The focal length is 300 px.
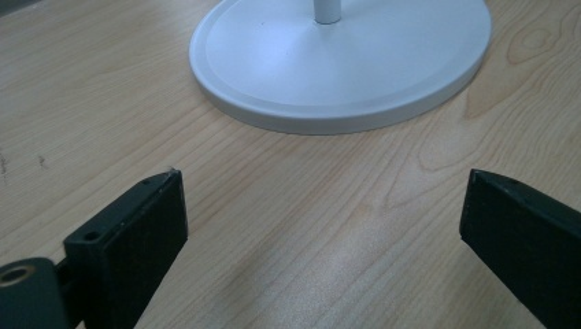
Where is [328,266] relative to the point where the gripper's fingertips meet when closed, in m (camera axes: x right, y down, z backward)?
(0.005, 0.033, -0.005)

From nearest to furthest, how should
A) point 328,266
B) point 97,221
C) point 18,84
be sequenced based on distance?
point 97,221, point 328,266, point 18,84

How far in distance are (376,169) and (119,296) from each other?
11.5 cm

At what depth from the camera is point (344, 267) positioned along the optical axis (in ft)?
0.39

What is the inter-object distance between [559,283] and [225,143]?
0.15 metres

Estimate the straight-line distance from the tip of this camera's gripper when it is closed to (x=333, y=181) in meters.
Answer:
0.03

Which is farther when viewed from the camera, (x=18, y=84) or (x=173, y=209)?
(x=18, y=84)

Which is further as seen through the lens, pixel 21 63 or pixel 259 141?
pixel 21 63

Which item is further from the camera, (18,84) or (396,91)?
(18,84)

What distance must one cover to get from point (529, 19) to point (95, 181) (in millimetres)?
289

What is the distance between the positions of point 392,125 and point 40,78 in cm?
27.7

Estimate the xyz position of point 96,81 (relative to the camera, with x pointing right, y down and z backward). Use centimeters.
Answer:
(-14.9, -6.4, -22.7)

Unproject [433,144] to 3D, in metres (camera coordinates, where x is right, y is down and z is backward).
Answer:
(0.071, -0.010, -0.147)

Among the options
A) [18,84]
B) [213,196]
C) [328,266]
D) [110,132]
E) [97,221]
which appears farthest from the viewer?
[18,84]

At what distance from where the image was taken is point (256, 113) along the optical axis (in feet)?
0.54

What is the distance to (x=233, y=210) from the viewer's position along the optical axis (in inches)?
5.55

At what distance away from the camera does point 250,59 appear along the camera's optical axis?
0.642 feet

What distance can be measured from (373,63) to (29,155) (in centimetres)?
21.9

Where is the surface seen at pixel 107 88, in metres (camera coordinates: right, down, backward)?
(-0.136, -0.057, -0.219)

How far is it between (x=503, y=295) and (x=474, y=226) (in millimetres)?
39

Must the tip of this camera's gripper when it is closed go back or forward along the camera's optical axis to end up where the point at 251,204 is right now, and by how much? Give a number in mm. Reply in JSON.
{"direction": "forward", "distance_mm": 28}

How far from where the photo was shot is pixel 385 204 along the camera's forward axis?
0.430 ft

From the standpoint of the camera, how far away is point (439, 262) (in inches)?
4.47

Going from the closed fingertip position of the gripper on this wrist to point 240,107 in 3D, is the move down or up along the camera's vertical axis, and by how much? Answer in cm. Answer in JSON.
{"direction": "up", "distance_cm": 4.0}

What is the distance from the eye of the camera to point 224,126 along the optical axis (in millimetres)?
176

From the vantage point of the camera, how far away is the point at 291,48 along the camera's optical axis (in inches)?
7.72

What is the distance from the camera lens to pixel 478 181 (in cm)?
8.3
